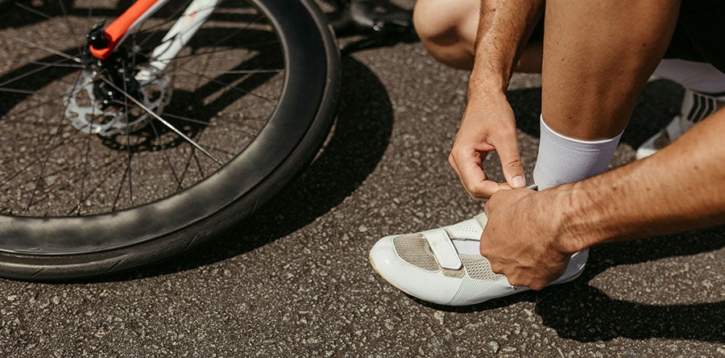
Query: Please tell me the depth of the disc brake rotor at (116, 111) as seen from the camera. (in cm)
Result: 100.7 cm
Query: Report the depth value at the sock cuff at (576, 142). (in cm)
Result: 70.2 cm
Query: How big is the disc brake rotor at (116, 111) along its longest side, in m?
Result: 0.171 m
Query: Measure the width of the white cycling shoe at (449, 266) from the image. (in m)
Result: 0.101 m
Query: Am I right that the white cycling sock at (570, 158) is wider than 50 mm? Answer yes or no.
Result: Yes
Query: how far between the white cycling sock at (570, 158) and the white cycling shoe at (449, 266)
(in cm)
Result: 21.2 cm
